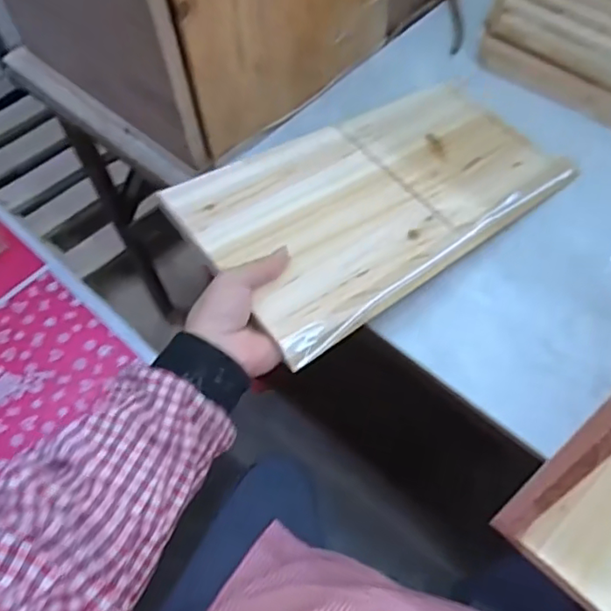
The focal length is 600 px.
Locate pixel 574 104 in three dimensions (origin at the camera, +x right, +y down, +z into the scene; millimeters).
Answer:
(300, -224, 671)

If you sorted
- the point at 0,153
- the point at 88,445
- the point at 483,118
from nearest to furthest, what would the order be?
1. the point at 88,445
2. the point at 483,118
3. the point at 0,153

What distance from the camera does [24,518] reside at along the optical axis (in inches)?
12.76

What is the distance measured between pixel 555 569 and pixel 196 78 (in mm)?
513

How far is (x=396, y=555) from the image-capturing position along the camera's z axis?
112.4 centimetres

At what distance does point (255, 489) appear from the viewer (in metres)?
0.745

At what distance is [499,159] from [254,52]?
269 mm

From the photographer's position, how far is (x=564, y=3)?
621 mm

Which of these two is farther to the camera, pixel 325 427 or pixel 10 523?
pixel 325 427

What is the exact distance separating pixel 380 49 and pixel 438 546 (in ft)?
2.830

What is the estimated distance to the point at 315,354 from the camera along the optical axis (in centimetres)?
49.0

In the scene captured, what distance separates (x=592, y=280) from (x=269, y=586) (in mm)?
403

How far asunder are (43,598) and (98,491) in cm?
6.8

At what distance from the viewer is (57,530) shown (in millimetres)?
319

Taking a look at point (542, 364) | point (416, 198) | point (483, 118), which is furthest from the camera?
point (483, 118)

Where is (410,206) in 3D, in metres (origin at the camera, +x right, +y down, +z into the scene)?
(0.100, -0.095, 0.573)

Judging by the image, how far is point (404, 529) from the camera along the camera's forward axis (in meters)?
1.137

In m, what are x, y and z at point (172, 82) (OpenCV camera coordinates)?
(-0.126, -0.210, 0.569)

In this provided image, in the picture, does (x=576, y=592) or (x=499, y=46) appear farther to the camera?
(x=499, y=46)

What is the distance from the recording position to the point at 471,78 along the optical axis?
2.334 ft

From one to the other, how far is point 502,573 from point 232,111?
2.084 feet

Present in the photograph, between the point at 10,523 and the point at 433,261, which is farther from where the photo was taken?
the point at 433,261

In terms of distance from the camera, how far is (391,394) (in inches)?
46.90
